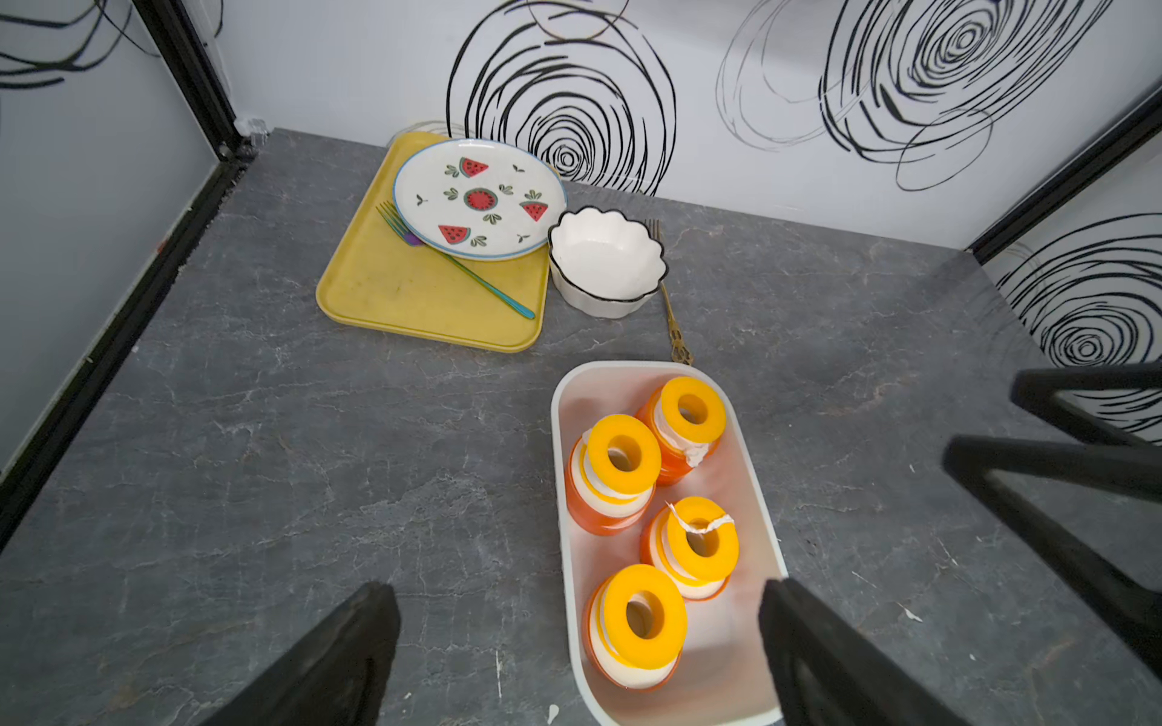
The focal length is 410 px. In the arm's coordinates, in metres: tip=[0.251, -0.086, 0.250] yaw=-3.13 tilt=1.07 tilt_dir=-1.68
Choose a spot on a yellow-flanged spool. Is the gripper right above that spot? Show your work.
Yellow-flanged spool: pixel (635, 613)
Going straight down, the gripper lands at: (502, 635)
Error right in the image ≈ 0.093 m
Error up in the image ≈ 0.012 m
Image right, in the arm's axes = (cos(yaw), sin(yaw)) = (cos(-3.13), sin(-3.13)) = (-1.000, -0.012)
Image up, in the arm's axes = (-sin(yaw), cos(yaw)) = (0.012, -1.000)
Move = error right · image right + error up · image up = 0.093 · (-1.000, -0.012) + 0.012 · (0.012, -1.000) = (-0.093, -0.013) m
Goal = tip + move = (0.251, -0.086) + (-0.093, -0.013) = (0.158, -0.099) m
Distance to move = √((-0.093)² + (-0.013)²) = 0.094 m
Lined up (within 0.02 m)? 0.094 ≥ 0.02, so no
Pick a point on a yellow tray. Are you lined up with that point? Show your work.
Yellow tray: pixel (389, 285)
Going straight down, the gripper lands at: (502, 635)
Error right in the image ≈ -0.148 m
Error up in the image ≈ 0.293 m
Image right, in the arm's axes = (cos(yaw), sin(yaw)) = (cos(-3.13), sin(-3.13)) = (-1.000, -0.012)
Image up, in the arm's axes = (-sin(yaw), cos(yaw)) = (0.012, -1.000)
Move = error right · image right + error up · image up = -0.148 · (-1.000, -0.012) + 0.293 · (0.012, -1.000) = (0.152, -0.291) m
Goal = tip + move = (0.251, -0.086) + (0.152, -0.291) = (0.403, -0.377) m
Distance to move = √(0.152² + (-0.291)²) = 0.328 m
Lined up (within 0.02 m)? 0.328 ≥ 0.02, so no
